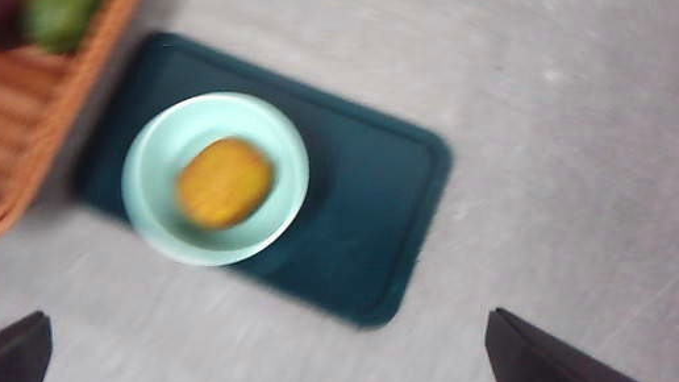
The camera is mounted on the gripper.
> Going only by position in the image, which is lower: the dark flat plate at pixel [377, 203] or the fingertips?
the fingertips
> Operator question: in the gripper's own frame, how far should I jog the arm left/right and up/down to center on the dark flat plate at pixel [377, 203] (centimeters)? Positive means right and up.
(+8.2, -10.4)
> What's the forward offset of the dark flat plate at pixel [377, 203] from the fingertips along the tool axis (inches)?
12.3
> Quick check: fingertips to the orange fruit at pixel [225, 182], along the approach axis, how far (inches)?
11.1
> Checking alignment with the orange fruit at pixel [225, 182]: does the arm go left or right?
left
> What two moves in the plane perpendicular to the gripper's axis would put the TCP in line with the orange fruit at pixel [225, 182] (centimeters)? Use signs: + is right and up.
(-3.0, -7.5)
